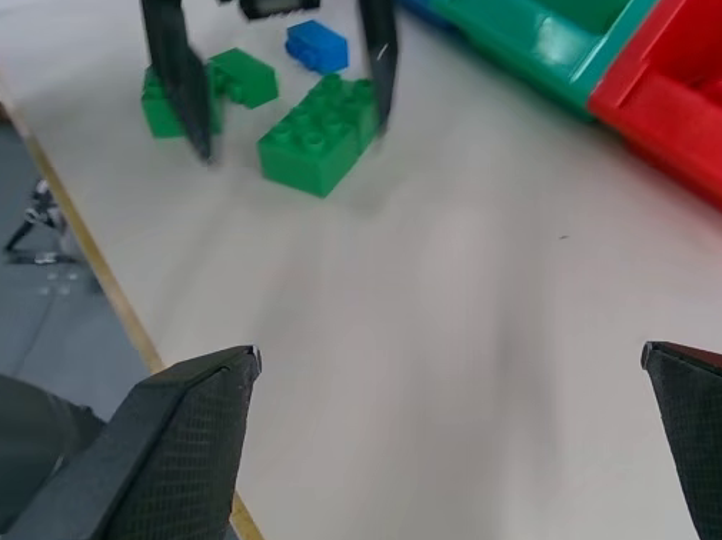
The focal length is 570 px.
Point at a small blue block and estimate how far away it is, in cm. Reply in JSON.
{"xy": [318, 45], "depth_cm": 29.8}
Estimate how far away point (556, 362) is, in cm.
19.2
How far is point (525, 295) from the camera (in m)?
0.211
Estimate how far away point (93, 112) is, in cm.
27.1
